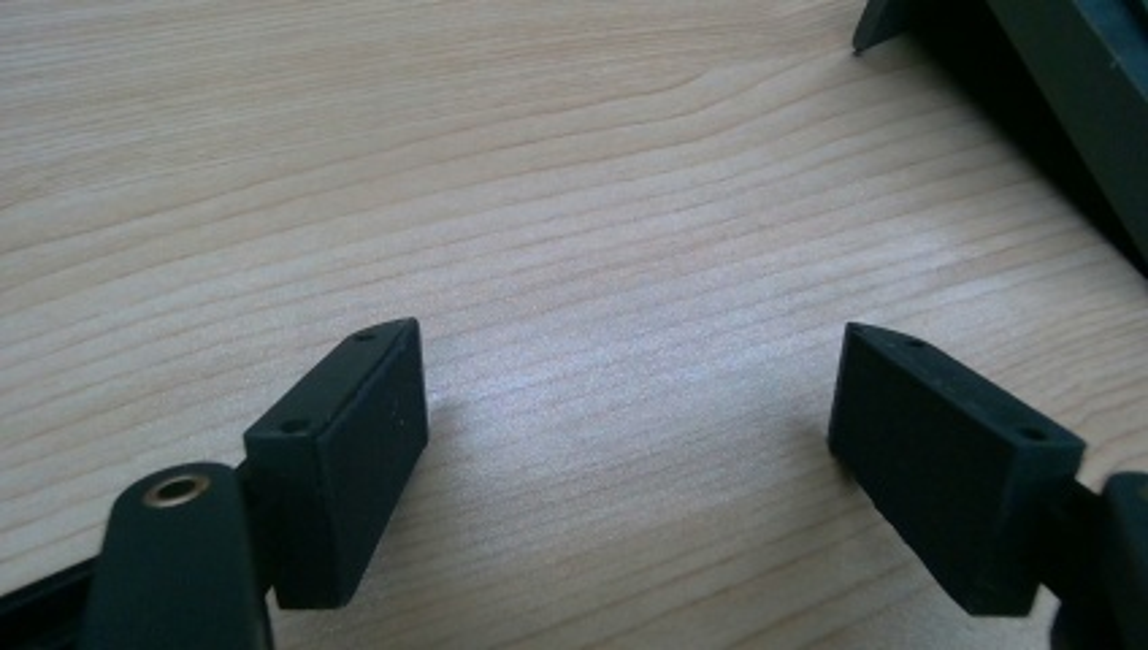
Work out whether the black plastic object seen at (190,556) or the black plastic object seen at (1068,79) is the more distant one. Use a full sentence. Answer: Of the black plastic object seen at (190,556) and the black plastic object seen at (1068,79), the one with the larger depth is the black plastic object seen at (1068,79).
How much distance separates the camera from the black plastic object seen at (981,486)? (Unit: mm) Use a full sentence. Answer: The estimated depth of the black plastic object seen at (981,486) from the camera is 73 millimeters.
